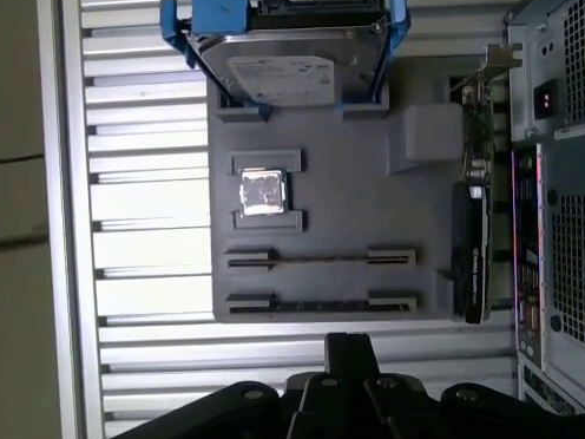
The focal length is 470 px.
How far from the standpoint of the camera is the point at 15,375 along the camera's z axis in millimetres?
1228

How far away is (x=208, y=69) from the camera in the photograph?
27.4 centimetres

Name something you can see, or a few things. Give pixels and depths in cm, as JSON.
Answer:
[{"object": "card", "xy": [473, 211], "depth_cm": 28.8}, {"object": "drive", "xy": [290, 64], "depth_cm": 25.9}, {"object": "tray", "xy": [327, 154], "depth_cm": 36.5}, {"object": "square chip", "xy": [264, 191], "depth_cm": 35.9}]

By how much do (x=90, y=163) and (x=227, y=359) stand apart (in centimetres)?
19.6

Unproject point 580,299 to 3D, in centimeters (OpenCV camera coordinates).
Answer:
(17.0, 4.7, 26.6)

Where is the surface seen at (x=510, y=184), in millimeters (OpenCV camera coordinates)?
(173, -28, 361)

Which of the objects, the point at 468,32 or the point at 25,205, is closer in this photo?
the point at 468,32

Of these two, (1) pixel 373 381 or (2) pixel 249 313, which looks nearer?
(1) pixel 373 381

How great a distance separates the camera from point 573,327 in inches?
10.74

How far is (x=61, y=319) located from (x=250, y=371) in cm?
16.2

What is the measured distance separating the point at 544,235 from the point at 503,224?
5.9cm

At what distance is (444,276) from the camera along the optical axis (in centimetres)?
35.5

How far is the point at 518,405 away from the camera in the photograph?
0.342ft

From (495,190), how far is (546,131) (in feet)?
0.199

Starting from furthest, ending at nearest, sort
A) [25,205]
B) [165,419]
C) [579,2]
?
1. [25,205]
2. [579,2]
3. [165,419]

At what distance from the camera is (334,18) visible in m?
0.216

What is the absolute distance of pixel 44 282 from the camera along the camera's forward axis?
3.924 ft

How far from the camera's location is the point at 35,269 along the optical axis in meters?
1.198
